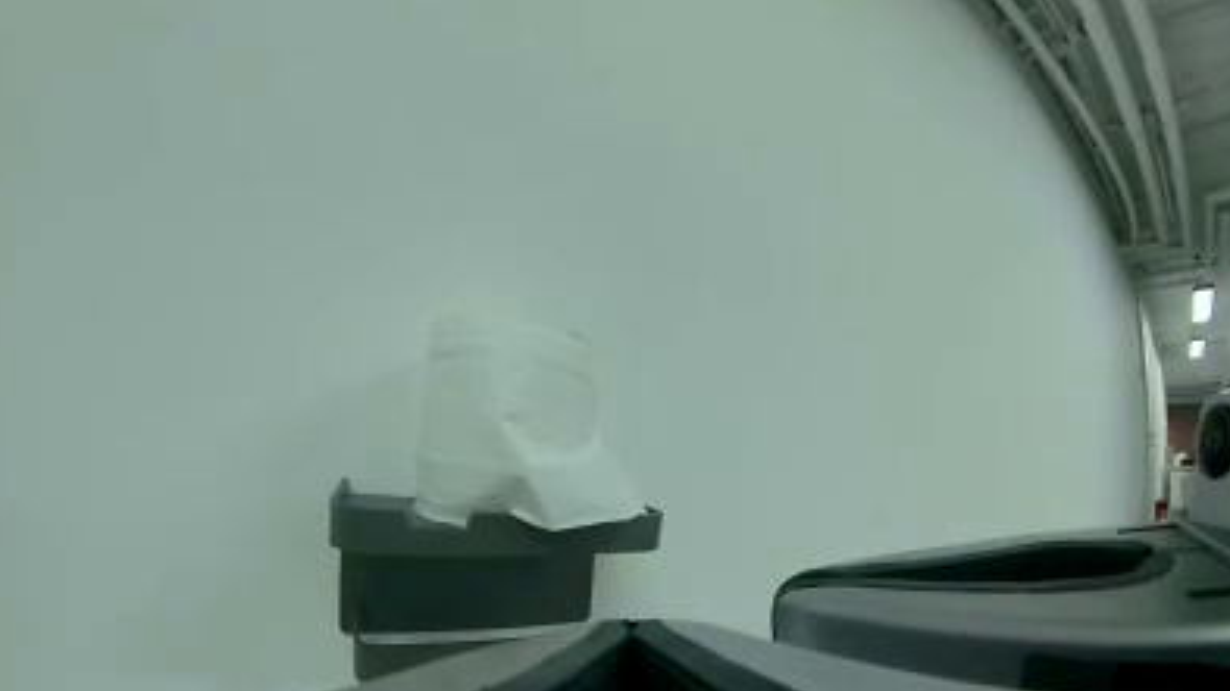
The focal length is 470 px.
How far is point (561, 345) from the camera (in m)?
0.232
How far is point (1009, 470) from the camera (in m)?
0.666
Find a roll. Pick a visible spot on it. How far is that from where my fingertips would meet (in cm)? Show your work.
Where the fingertips would meet: at (652, 611), depth: about 11.0 cm
Roll: at (505, 423), depth: about 20.8 cm
Forward = object depth - fingertip depth = 20.8 - 11.0 = 9.8 cm
Right of the fingertips: about -5.9 cm
Down from the fingertips: about -4.0 cm
Straight-line distance = sqrt(forward^2 + right^2 + down^2) = sqrt(9.8^2 + (-5.9)^2 + (-4.0)^2) = 12.1 cm
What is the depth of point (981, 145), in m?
0.732
